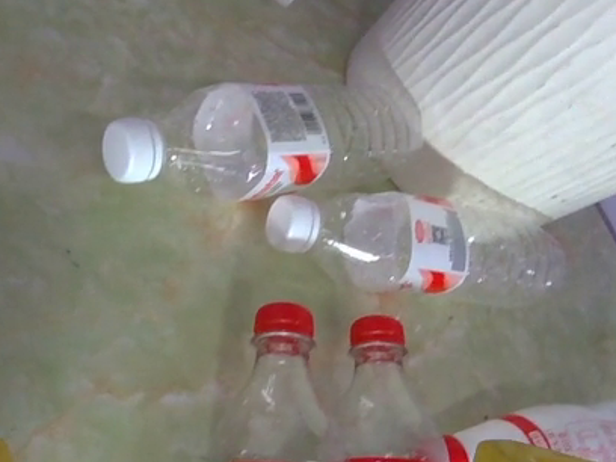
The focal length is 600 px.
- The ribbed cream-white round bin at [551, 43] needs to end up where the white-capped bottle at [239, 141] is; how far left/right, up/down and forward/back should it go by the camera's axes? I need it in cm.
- left: 19.0 cm / down: 6.8 cm / back: 4.5 cm
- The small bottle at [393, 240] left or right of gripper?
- right
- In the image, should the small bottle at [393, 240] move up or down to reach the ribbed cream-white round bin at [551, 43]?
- up
